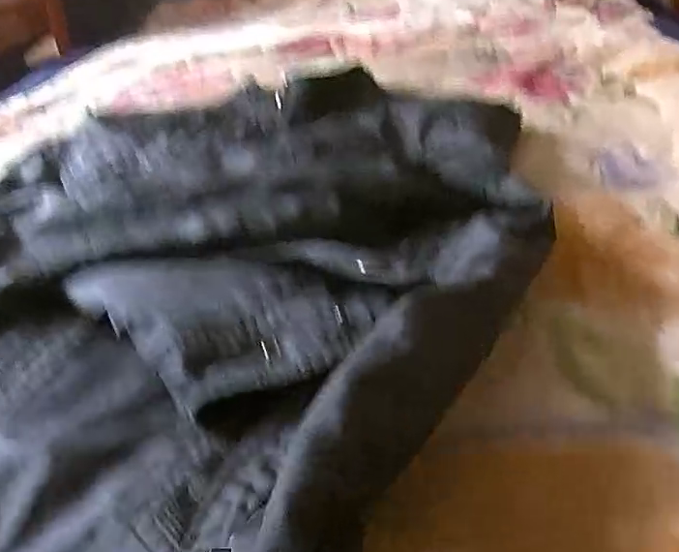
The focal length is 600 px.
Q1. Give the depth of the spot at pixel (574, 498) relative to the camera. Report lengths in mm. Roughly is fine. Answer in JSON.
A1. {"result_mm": 188}

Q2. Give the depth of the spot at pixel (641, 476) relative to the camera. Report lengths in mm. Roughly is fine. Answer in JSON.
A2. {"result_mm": 192}

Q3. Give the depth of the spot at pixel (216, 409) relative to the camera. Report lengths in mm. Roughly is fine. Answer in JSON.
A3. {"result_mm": 199}

